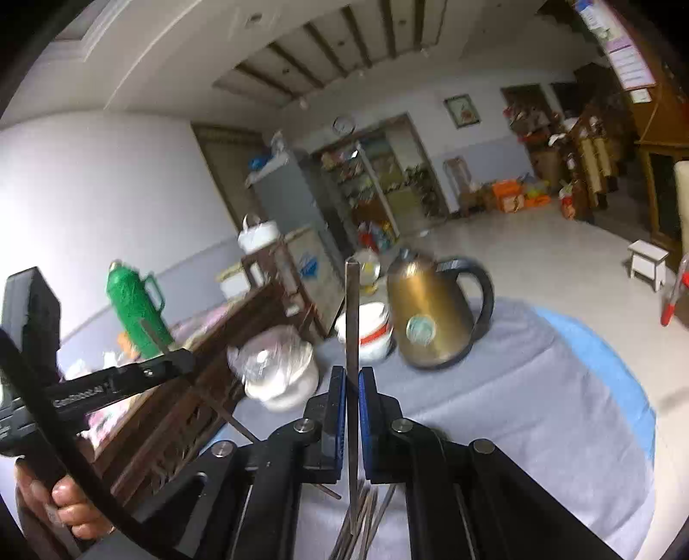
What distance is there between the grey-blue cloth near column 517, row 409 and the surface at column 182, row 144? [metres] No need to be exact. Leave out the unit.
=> 3.0
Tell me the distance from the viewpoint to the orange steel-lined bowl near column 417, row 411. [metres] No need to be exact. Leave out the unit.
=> no orange steel-lined bowl in this image
